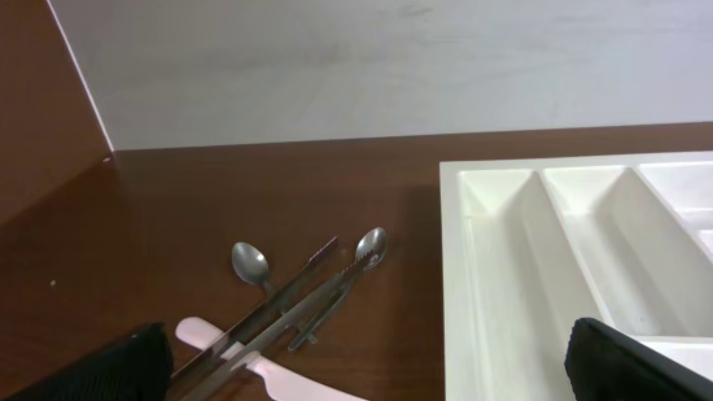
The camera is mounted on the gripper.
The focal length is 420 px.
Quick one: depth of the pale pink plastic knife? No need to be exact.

It's roughly 27 cm from the lens.

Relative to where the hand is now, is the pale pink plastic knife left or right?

Left for the pale pink plastic knife.

